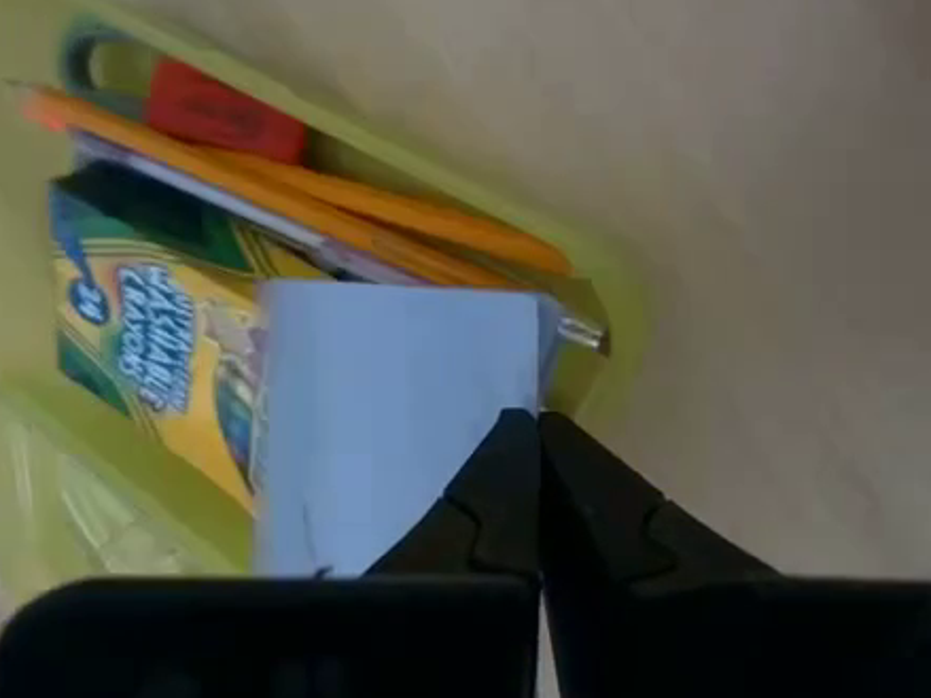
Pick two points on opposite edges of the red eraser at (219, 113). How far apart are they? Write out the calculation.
Actual size ≈ 4.4 cm
Endpoints: (150, 90), (303, 141)
Size in pixels = √((303 - 150)² + (141 - 90)²) = 161 px
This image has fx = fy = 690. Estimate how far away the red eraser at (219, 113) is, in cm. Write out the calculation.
Depth = focal length · actual size / size in pixels = 690 · 4.4 / 161 = 18.9 cm
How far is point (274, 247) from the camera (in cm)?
18.3
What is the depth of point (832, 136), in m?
0.139
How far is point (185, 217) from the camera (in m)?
0.187
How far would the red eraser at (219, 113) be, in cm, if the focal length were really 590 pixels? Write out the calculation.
Depth = focal length · actual size / size in pixels = 590 · 4.4 / 161 = 16.1 cm
